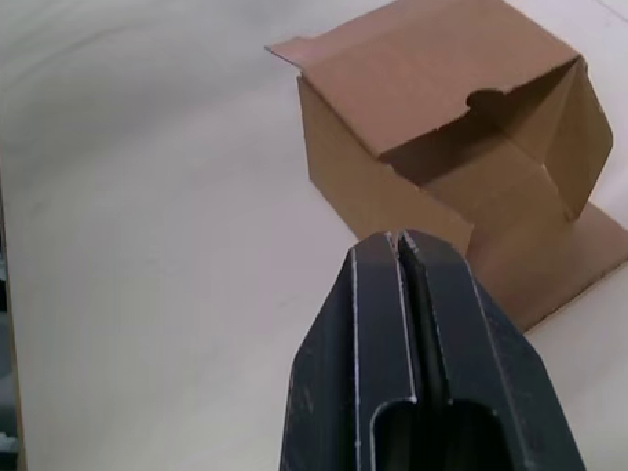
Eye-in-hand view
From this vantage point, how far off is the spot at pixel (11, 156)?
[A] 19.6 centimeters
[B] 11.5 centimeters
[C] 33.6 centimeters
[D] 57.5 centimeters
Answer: C
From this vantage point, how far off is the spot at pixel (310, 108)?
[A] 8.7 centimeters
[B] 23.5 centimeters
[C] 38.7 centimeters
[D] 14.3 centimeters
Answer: B
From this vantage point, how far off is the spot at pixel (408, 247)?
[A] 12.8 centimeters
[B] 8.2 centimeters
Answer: B
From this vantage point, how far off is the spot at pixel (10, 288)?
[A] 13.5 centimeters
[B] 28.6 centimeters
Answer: B
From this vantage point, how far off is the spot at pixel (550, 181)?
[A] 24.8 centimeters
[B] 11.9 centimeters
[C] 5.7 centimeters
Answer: A
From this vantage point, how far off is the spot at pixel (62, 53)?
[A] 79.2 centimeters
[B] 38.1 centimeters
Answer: B
